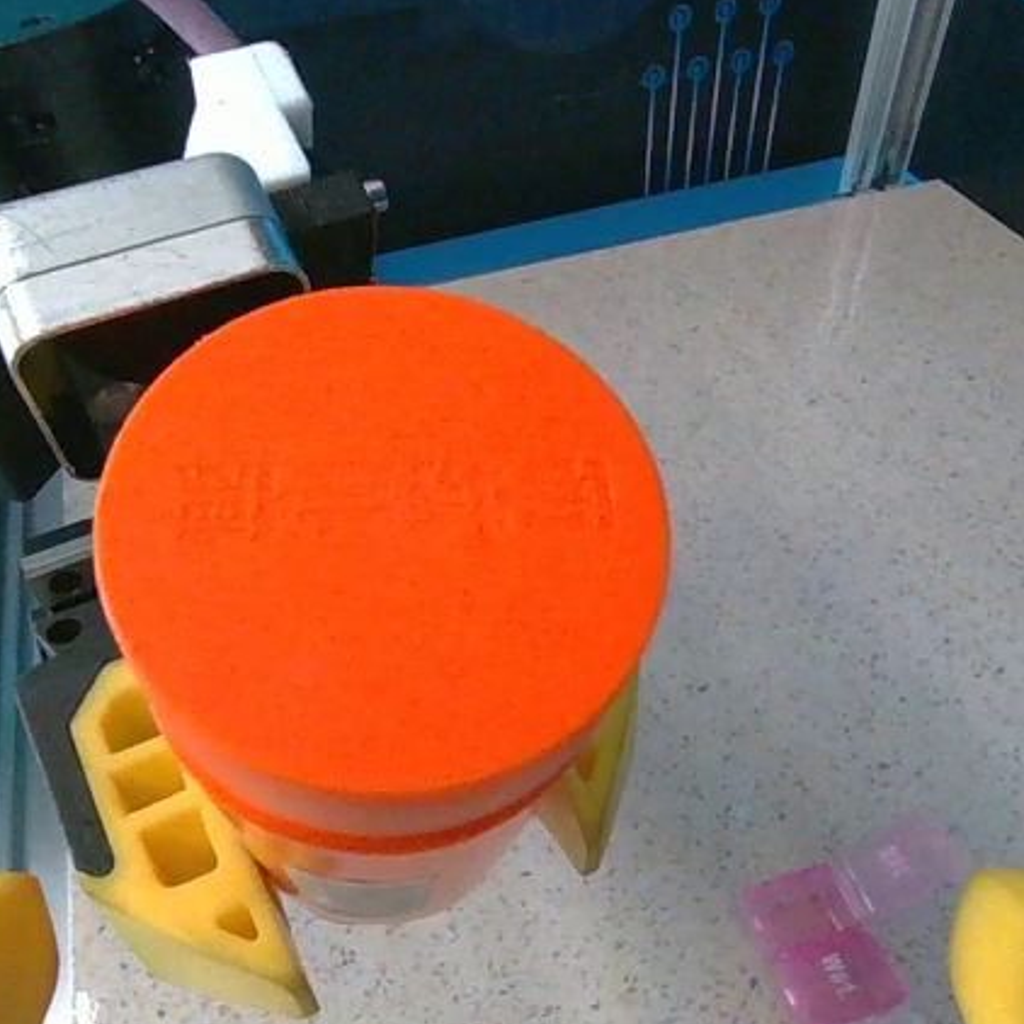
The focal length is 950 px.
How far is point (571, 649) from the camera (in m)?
0.079
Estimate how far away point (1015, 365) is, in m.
0.605
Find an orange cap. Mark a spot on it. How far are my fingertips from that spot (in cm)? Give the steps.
Where the fingertips would meet: pixel (500, 920), depth ≈ 9.3 cm
Orange cap: pixel (382, 552), depth ≈ 7.9 cm
Ahead = object depth - fingertip depth = 7.9 - 9.3 = -1.4 cm
Right of the fingertips ≈ -1.0 cm
Down from the fingertips ≈ -3.6 cm
Total distance = √(ahead² + right² + down²) = √((-1.4)² + (-1.0)² + (-3.6)²) = 4.0 cm
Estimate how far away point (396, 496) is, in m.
0.081
